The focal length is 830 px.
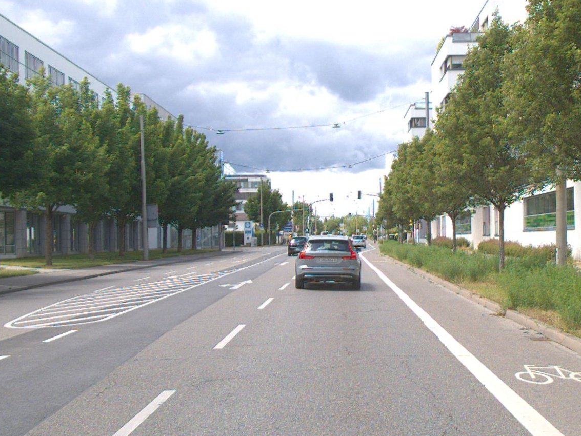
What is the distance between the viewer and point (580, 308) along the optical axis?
12.2m

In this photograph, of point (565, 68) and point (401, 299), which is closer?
point (565, 68)

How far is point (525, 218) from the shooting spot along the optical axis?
5411 cm

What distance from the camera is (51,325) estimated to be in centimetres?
1505

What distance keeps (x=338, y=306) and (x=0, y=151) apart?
2149 centimetres

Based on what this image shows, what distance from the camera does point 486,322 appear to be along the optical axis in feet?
46.4

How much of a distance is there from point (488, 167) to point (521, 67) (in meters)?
9.71

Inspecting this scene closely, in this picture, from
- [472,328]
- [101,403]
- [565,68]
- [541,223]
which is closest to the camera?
[101,403]

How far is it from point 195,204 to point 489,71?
51201 mm

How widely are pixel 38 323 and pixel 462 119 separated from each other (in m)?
14.4

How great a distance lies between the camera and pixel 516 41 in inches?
600

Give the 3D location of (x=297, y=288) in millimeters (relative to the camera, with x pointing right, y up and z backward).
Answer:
(198, -1850, -22961)

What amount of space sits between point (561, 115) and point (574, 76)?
90 cm

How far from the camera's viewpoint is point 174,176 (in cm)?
6608

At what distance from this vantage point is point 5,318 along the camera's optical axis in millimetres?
17325

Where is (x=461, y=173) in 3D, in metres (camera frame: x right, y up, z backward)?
(5.41, 1.34, -25.91)

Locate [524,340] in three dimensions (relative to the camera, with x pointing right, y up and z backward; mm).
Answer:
(3385, -1689, -11750)

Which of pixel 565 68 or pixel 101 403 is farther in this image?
pixel 565 68

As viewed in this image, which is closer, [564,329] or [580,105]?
[564,329]

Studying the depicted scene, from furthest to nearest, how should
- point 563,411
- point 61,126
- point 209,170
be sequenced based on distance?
point 209,170
point 61,126
point 563,411

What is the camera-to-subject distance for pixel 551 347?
1108 cm

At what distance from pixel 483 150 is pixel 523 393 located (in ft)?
58.3

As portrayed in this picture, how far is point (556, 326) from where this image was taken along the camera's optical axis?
12.4 meters
